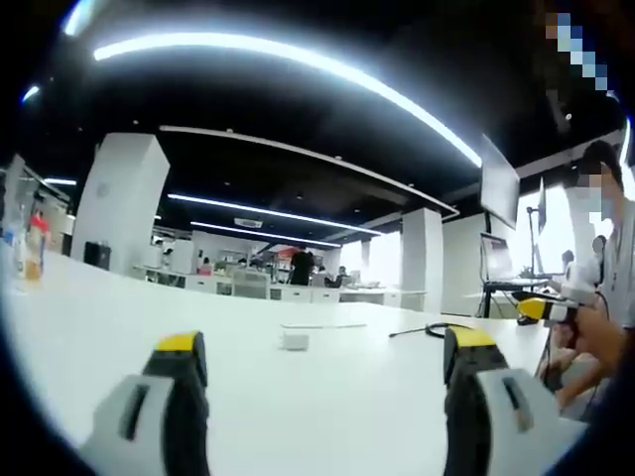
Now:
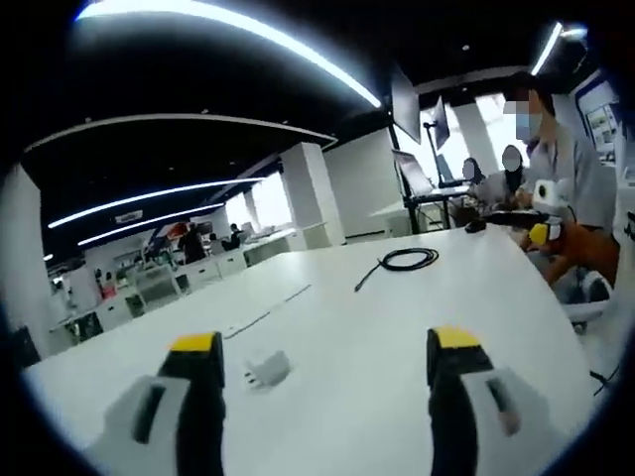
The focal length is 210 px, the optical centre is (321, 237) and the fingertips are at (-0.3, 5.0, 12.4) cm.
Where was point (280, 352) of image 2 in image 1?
[306, 336]
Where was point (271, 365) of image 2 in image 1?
[296, 340]
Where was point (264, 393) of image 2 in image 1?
[281, 351]
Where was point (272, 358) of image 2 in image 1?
[298, 336]
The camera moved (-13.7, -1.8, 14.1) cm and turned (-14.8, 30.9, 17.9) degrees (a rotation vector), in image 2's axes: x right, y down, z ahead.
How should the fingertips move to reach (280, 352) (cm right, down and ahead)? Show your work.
In image 1: (306, 336)
Lens distortion: too large to triangulate
Estimated depth ≈ 24.9 cm
Right of the camera ≈ -5.6 cm
Down from the camera ≈ 15.5 cm
From the fingertips = (right, down, depth) − fingertips = (-5.6, 15.5, 24.9) − (-0.3, 5.0, 12.4) = (-5.3, 10.5, 12.5) cm
Between the fingers? no
